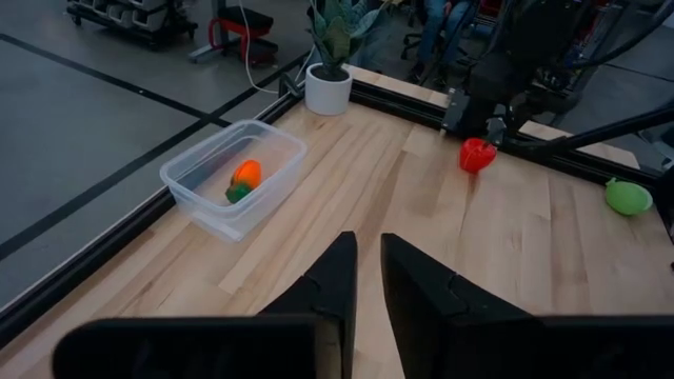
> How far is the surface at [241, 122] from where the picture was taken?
0.51 meters.
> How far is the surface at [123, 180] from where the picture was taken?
1.71 meters.
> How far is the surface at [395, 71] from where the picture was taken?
3.13 meters.
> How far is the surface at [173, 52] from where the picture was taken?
2.90 meters.
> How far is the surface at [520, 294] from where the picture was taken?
0.45 meters.
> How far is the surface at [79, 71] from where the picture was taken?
2.45 meters.
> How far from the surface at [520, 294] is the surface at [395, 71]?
2.98 meters.
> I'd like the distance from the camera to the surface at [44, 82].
2.29 meters.
